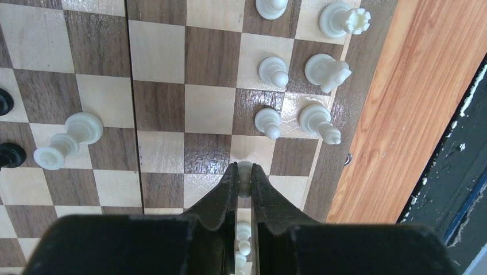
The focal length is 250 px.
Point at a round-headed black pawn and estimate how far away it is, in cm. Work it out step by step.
Location: (12, 152)
Edges: (13, 143), (13, 167)
Span in pixels = 167 - 143 = 24 px
Actual span ≈ 1.4 cm
Depth = focal length × actual span / span in pixels = 250 × 1.4 / 24 = 14.6 cm
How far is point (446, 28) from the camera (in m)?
0.170
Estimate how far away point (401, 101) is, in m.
0.192
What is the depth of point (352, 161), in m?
0.212
